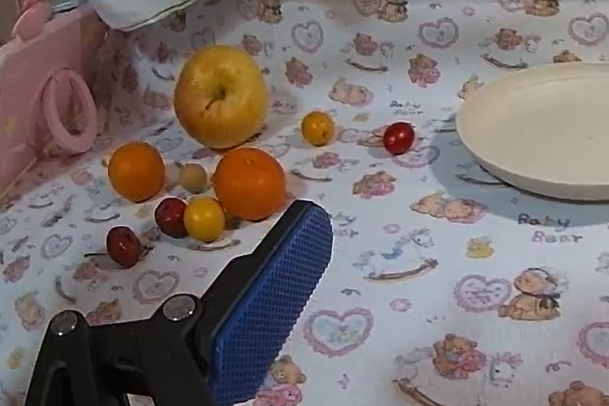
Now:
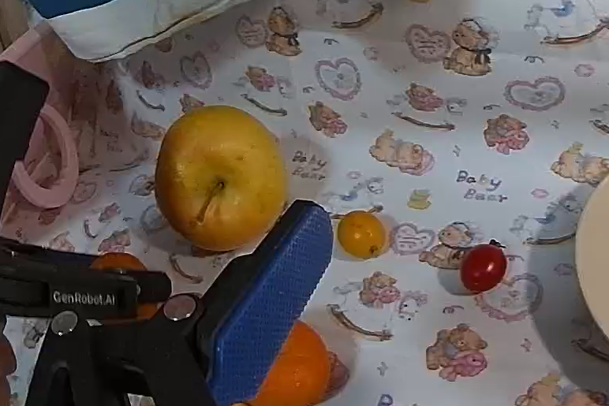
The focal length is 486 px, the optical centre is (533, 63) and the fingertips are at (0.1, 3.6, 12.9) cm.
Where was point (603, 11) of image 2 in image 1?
out of view
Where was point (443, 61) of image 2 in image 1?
[377, 13]
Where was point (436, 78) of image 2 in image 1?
[373, 27]
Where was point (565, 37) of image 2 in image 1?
out of view
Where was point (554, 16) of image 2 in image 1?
out of view
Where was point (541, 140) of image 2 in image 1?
[448, 74]
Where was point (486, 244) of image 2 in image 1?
[400, 122]
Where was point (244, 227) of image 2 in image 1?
[236, 122]
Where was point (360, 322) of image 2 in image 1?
[310, 175]
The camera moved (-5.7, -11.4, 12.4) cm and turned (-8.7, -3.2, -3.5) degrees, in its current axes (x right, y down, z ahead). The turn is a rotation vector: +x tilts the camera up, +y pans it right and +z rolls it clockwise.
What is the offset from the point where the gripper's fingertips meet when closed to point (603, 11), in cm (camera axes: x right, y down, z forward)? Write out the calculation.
In image 1: out of view, so can't triangulate
Estimated depth ≈ 26.0 cm
Right of the camera = (x - centre x) · depth / focal length = (603 - 533) · 26.0 / 486 = 3.7 cm
Down from the camera = (y - centre y) · depth / focal length = (11 - 63) · 26.0 / 486 = -2.8 cm
From the fingertips = (right, down, depth) - fingertips = (3.7, -2.8, 26.0) - (0.1, 3.6, 12.9) = (3.6, -6.4, 13.1) cm
Between the fingers? no
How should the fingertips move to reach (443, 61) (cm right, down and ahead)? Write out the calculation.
In image 1: (377, 13)
Lens distortion: small
Corrected for the turn = (377, 13) rotated by (8.7, 3.2, 3.5) degrees = (408, -71)
Shift in y = -71 - 61 = -132 px
Pixels from centre = -71 - 63 = -134 px
Depth = (focal length · move down - pixels from centre · move ahead) / shift = (486 · (-11.4) - (-134) · 12.4) / (-132) = (-5540.4 - (-1661.6)) / (-132) = -3878.8 / (-132) = 29.4 cm
Right of the camera = (x - centre x) · depth / focal length = (443 - 533) · 29.4 / 486 = -5.4 cm
Down from the camera = (y - centre y) · depth / focal length = (61 - 63) · 29.4 / 486 = -0.1 cm
From the fingertips = (right, down, depth) - fingertips = (-5.4, -0.1, 29.4) - (0.1, 3.6, 12.9) = (-5.5, -3.7, 16.5) cm
Between the fingers? no
